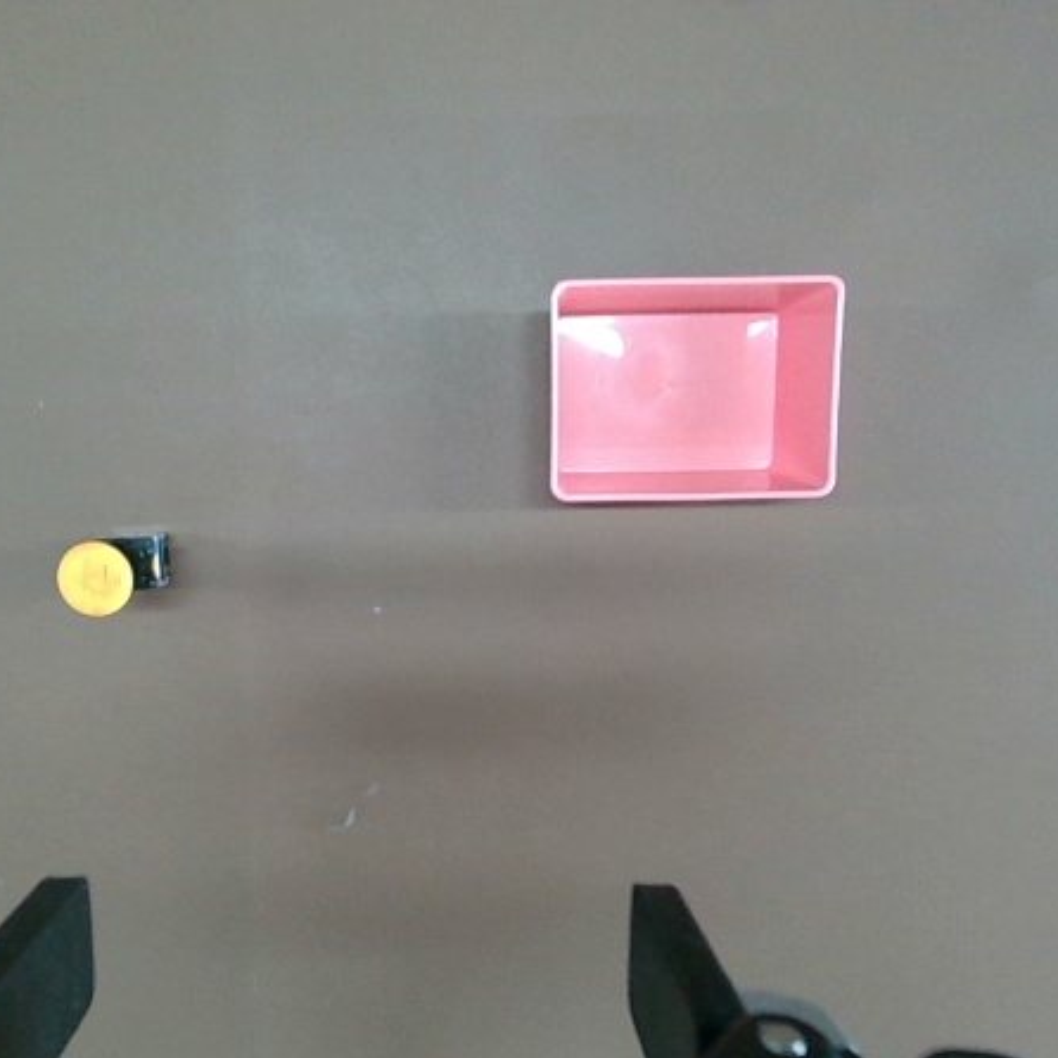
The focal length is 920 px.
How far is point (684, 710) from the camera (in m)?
0.558
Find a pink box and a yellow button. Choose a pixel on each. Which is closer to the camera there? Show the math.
Pink box: at (698, 390), depth ≈ 52.4 cm
Yellow button: at (103, 580), depth ≈ 47.1 cm
Comparison: 47.1 < 52.4
Closer to the camera: yellow button
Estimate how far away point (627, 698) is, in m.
0.558
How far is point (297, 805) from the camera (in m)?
0.574
